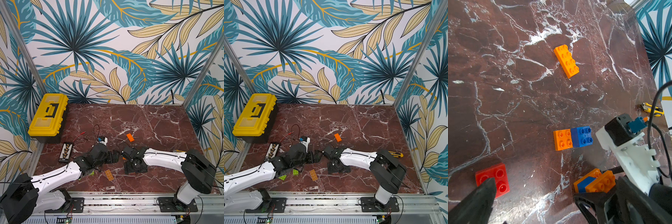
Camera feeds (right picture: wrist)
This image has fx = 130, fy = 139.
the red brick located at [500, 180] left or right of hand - Left.
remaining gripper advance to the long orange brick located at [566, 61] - 22.0 centimeters.
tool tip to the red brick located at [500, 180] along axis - 3.6 centimeters.
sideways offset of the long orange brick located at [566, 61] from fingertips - Right by 2.4 centimeters.
